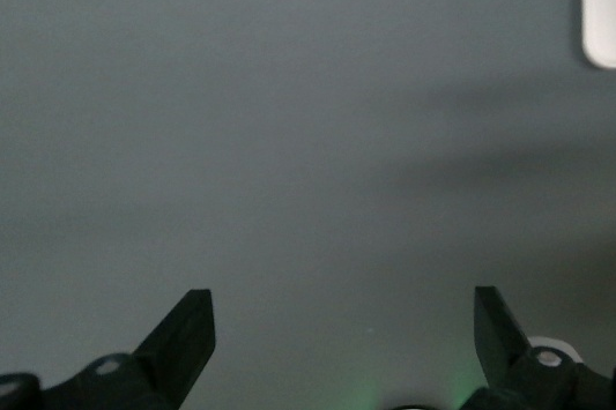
- In the gripper's own frame, what's the up/down move from the current aim to the tray @ [611, 2]? Answer in a sentence.
- The up/down move of the end effector in its own frame that lines it up with the tray @ [611, 2] is 15.0 centimeters up.
- What left-right shift would put the TCP in line with the tray @ [611, 2]? Answer in a sentence.
- The TCP must translate sideways to align with the tray @ [611, 2], by 26.2 centimeters right.
- What forward distance along the gripper's pointing direction separates the fingertips from the tray @ [611, 2]? Answer in a sentence.
- The approach depth from the fingertips to the tray @ [611, 2] is about 32.7 centimeters.
